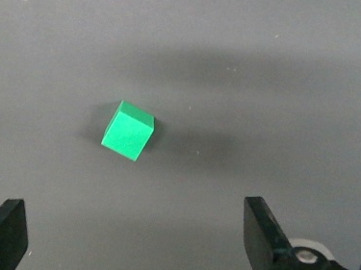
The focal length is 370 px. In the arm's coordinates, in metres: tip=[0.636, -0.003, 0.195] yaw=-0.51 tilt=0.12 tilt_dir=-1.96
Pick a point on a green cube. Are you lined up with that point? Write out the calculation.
Green cube: pixel (127, 132)
Spot straight below the gripper: (146, 105)
Gap right in the picture: about -0.016 m
Gap up in the picture: about -0.015 m
Picture right, in the arm's axes = (cos(yaw), sin(yaw)) = (cos(-0.51), sin(-0.51)) = (0.873, -0.488)
Picture up, in the arm's axes = (-sin(yaw), cos(yaw)) = (0.488, 0.873)
Move = gap right * picture right + gap up * picture up = -0.016 * (0.873, -0.488) + (-0.015) * (0.488, 0.873) = (-0.021, -0.005) m
New position = tip + move = (0.636, -0.003) + (-0.021, -0.005) = (0.615, -0.008) m
Distance to move = sqrt((-0.021)^2 + (-0.005)^2) = 0.022 m
Lined up (within 0.02 m)? 0.022 >= 0.02, so no
